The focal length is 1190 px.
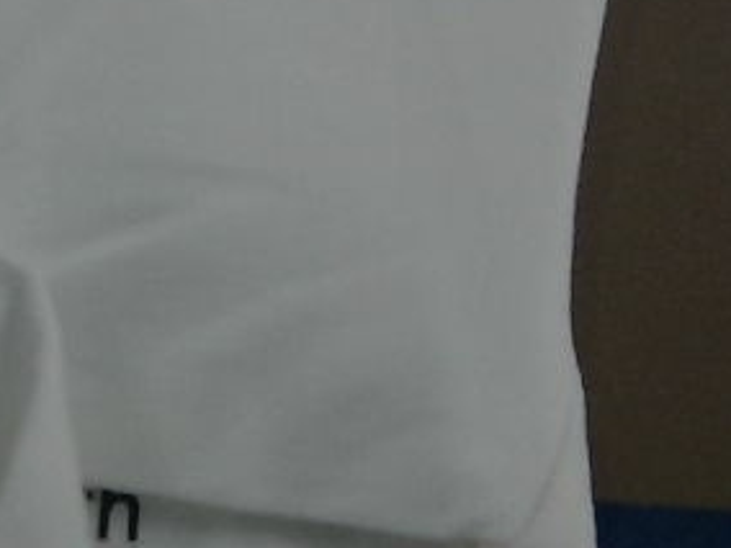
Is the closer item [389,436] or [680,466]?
[389,436]

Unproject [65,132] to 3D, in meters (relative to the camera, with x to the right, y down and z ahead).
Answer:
(-0.042, -0.020, 0.162)

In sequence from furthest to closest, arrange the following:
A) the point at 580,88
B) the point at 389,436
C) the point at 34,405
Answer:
the point at 580,88 → the point at 389,436 → the point at 34,405

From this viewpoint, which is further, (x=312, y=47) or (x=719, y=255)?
(x=719, y=255)

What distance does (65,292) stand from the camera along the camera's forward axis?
0.525 feet

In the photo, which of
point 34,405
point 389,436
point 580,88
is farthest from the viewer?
point 580,88

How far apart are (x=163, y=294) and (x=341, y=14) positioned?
0.176ft

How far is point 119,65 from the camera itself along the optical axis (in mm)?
167

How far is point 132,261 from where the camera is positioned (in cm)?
16.5

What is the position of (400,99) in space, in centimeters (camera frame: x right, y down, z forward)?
(0.6, -2.8, 18.9)

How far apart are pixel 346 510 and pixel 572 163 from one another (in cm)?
7.2

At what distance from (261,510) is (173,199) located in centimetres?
4.5

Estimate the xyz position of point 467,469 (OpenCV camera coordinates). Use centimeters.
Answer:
(1.5, 2.9, 18.3)

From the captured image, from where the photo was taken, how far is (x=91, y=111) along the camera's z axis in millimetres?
164

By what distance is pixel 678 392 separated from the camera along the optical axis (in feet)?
0.705

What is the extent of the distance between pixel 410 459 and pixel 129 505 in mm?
43

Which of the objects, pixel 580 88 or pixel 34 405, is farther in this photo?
pixel 580 88

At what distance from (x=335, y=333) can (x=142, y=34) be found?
0.052m

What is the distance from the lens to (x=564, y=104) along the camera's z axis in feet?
0.679

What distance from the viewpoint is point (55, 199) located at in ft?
0.526

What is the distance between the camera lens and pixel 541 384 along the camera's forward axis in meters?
0.193

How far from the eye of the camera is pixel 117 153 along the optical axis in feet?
0.542
